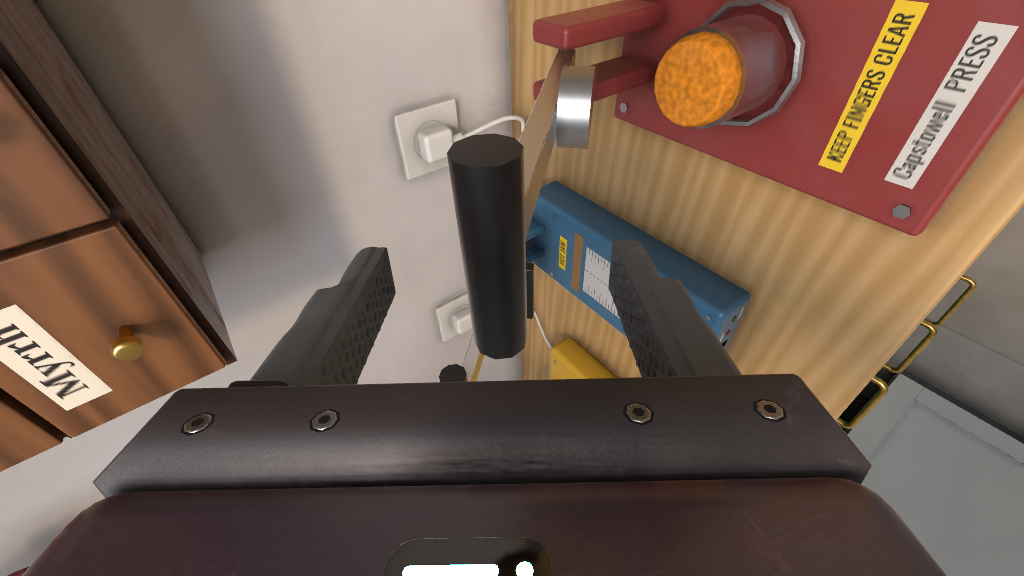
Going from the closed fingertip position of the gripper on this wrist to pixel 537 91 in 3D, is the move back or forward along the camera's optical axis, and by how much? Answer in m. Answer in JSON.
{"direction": "forward", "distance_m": 0.195}

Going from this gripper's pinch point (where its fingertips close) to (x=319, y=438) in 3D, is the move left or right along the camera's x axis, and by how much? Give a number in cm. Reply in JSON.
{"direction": "left", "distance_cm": 2.5}

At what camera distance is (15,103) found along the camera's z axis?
20.8 centimetres

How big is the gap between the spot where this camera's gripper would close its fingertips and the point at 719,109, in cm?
22.0

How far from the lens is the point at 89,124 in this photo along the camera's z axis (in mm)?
287

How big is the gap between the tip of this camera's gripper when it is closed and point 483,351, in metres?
0.045

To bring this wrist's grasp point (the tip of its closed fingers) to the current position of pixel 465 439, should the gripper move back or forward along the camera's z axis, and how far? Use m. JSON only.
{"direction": "back", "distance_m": 0.097}

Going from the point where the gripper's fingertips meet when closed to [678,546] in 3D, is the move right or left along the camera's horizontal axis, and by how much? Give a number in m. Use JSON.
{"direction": "right", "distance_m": 0.024}

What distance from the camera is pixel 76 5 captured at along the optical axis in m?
0.328

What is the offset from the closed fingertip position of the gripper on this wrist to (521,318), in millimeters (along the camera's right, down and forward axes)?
(8, 20, 16)

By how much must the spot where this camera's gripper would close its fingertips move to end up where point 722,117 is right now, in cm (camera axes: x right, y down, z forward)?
(15.0, -11.0, 14.0)

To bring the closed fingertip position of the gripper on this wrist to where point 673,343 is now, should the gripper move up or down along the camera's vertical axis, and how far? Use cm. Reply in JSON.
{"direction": "down", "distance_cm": 2.1}

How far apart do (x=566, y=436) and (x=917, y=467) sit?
1261 millimetres

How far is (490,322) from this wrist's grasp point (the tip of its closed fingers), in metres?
0.024

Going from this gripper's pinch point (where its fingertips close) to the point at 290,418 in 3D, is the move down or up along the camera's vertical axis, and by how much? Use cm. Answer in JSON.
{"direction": "down", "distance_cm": 2.9}

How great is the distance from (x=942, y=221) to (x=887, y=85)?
96 millimetres

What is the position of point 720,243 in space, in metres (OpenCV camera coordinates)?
(0.203, -0.043, 0.428)

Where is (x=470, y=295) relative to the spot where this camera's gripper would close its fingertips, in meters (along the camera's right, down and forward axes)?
(-0.012, 0.011, 0.009)

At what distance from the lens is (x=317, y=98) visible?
1.506 feet

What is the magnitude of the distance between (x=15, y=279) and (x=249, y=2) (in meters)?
0.288
